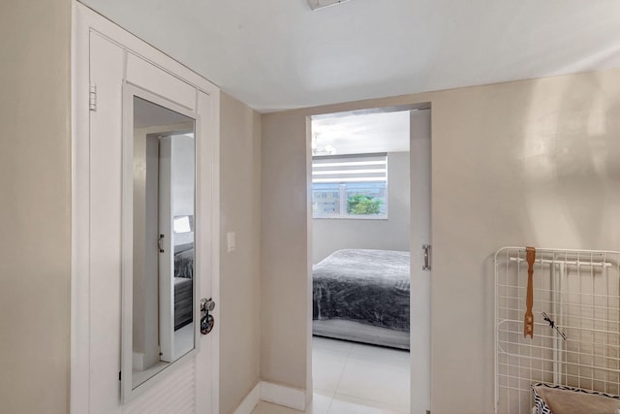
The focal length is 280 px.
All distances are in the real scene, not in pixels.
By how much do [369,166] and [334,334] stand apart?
3.08 meters

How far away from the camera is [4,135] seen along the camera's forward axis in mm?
792

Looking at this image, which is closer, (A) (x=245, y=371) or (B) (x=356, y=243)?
(A) (x=245, y=371)

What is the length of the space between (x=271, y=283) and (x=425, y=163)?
140cm

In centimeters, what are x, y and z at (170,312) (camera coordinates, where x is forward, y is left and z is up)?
(136, 68, -52)

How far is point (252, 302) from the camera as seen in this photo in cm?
205

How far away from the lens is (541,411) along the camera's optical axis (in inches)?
51.9

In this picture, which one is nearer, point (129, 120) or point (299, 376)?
point (129, 120)

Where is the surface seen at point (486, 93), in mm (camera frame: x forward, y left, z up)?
(1601, -1022, 655)

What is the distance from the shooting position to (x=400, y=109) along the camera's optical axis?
184 centimetres

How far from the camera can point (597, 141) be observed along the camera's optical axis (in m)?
1.42

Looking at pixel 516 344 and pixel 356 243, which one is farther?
pixel 356 243

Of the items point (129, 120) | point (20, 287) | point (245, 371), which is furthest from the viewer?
point (245, 371)

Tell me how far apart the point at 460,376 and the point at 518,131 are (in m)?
1.45

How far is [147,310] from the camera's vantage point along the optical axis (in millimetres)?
1244

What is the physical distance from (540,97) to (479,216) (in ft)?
2.34

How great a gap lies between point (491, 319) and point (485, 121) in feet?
3.73

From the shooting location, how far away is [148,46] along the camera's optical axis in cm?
121

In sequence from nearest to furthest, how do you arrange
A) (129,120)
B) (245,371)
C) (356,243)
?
(129,120) → (245,371) → (356,243)

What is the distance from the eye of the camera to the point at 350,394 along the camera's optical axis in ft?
7.07

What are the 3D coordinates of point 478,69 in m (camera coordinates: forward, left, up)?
(1.42, -0.86, 0.71)

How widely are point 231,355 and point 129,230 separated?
3.67ft

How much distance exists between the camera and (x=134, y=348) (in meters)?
1.17
